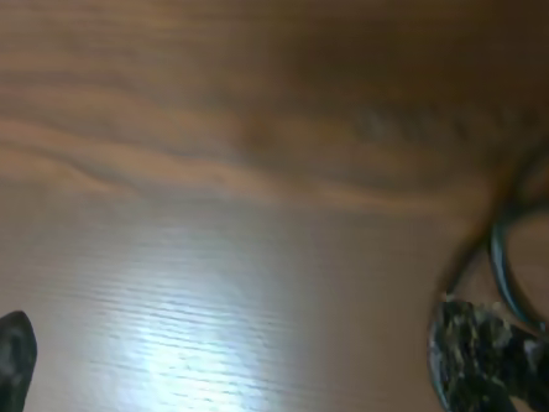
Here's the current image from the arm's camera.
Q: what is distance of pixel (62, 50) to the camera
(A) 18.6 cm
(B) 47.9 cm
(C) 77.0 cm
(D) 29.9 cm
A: A
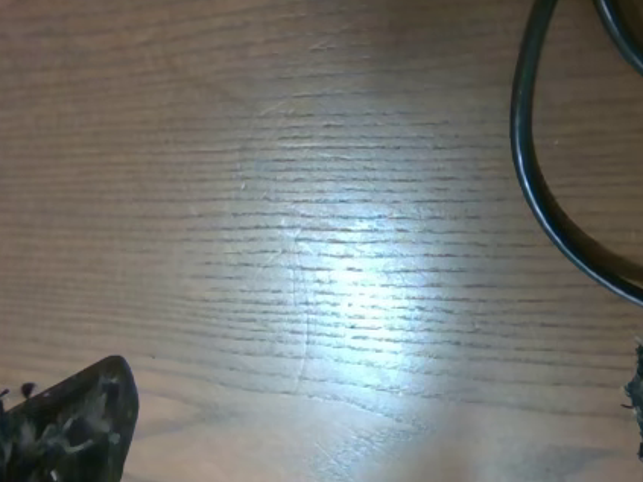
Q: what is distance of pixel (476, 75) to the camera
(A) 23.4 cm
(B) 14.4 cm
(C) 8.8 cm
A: B
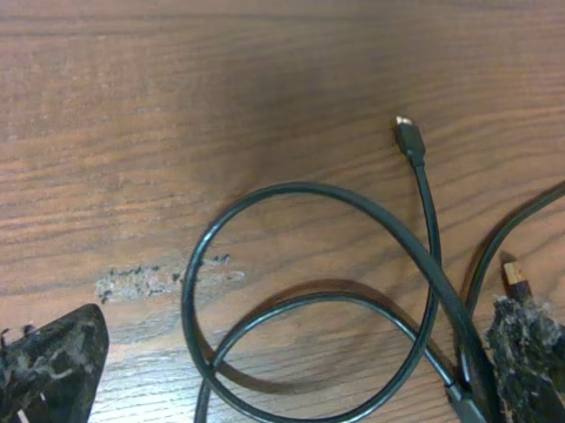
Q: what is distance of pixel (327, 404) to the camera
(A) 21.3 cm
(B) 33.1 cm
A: A
